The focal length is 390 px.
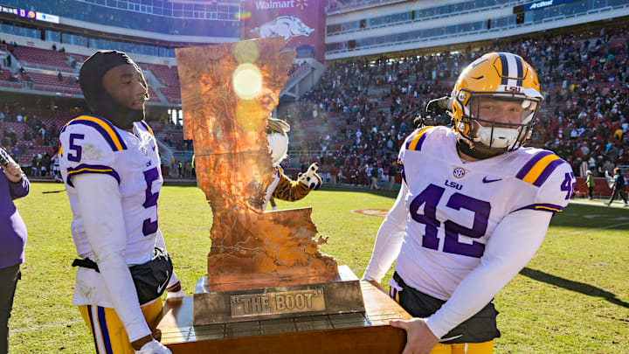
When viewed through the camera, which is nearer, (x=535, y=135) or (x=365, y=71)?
(x=535, y=135)

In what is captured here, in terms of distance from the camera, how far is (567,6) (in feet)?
78.4

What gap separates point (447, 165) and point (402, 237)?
0.50 m

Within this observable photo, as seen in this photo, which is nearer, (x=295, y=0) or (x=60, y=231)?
(x=60, y=231)

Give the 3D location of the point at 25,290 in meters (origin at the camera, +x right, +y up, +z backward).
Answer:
(-3.02, -1.19, -4.06)

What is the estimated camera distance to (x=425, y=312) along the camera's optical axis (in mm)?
1717

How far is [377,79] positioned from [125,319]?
28.9m

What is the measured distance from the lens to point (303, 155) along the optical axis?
2236 centimetres

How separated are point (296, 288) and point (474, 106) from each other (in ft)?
3.69

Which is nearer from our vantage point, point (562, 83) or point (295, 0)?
point (562, 83)

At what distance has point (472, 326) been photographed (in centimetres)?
162

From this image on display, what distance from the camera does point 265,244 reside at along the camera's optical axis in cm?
195

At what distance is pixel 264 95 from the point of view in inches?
77.9

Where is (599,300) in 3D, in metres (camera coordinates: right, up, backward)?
(3.04, -1.31, -4.14)

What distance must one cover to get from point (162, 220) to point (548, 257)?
7.21 metres

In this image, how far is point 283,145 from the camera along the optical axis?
324cm

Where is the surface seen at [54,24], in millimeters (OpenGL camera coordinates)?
(-20284, 11932, -30266)

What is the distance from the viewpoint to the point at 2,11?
93.6ft

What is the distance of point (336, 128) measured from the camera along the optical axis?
2541cm

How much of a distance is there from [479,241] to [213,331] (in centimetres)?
116

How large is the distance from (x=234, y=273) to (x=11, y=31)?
37.2 m

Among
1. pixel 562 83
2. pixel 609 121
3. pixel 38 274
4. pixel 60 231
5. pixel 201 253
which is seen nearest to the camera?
pixel 38 274

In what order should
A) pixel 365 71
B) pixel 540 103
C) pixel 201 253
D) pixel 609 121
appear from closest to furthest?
pixel 540 103 → pixel 201 253 → pixel 609 121 → pixel 365 71
